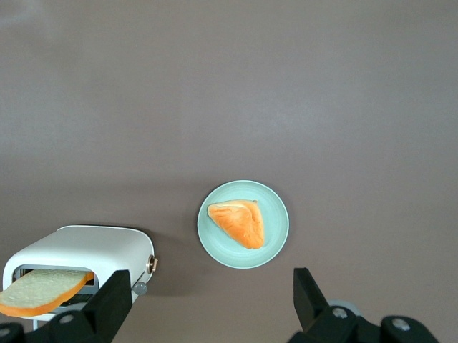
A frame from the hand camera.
Measured from the camera's view, what's the offset of the toaster at [102, 250] from the bread slice at [239, 217] in left/right, up/down and forward/back? (Unit: m) Round it. left 0.25; down 0.05; back 0.08
From what you can see, is the bread slice narrow enough to fit between fingers opened to 0.2 meters? Yes.
